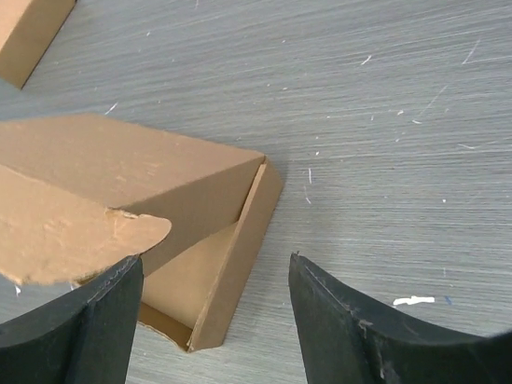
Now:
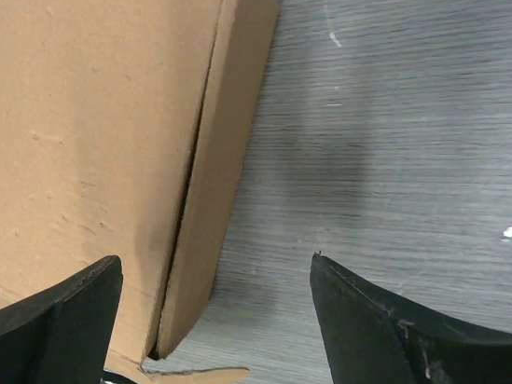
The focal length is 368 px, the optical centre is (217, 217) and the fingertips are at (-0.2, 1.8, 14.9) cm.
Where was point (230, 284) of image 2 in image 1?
[238, 332]
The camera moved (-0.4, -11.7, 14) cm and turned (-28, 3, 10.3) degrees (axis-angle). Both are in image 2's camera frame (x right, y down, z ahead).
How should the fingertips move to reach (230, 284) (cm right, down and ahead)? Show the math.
In image 1: (238, 332)
Lens distortion: small
With the camera's turn undone = (238, 332) rotated by (28, -3, -10.3) degrees = (222, 145)
Parallax in y = 145 - 284 = -139 px
Pixels from centre = 145 - 217 = -72 px
Depth = (focal length · move down - pixels from centre · move ahead) / parallax = (368 · (-11.7) - (-72) · 14) / (-139) = (-4305.6 - (-1008)) / (-139) = -3297.6 / (-139) = 23.7 cm
Right of the camera = (x - centre x) · depth / focal length = (230 - 217) · 23.7 / 368 = 0.8 cm
Down from the camera = (y - centre y) · depth / focal length = (284 - 217) · 23.7 / 368 = 4.3 cm
Offset = (right, down, depth) - fingertips = (0.8, 4.3, 23.7) - (-0.2, 1.8, 14.9) = (1.0, 2.5, 8.8) cm
If I closed now, would that point be between the fingertips? no
